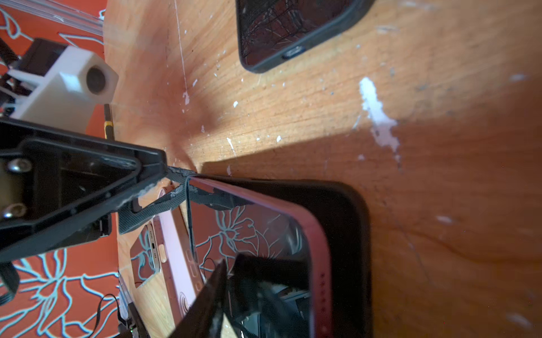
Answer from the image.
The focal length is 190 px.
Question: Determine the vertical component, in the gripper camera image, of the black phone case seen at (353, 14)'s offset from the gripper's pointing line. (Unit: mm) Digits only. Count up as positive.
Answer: 102

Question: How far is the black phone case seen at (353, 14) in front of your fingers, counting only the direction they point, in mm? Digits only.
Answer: 25

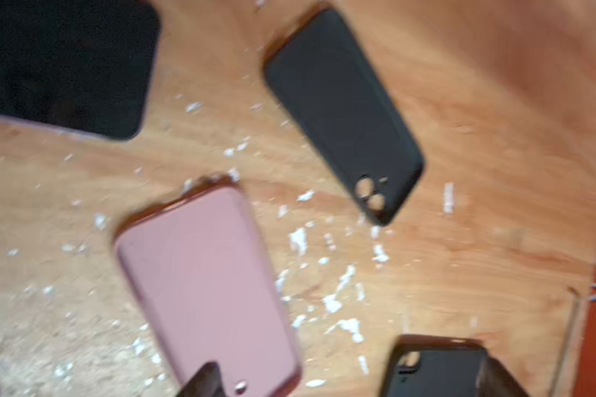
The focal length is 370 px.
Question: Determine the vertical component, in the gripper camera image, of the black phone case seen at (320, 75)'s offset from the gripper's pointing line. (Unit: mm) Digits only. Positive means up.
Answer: 28

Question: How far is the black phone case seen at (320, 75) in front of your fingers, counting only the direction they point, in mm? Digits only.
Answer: 197

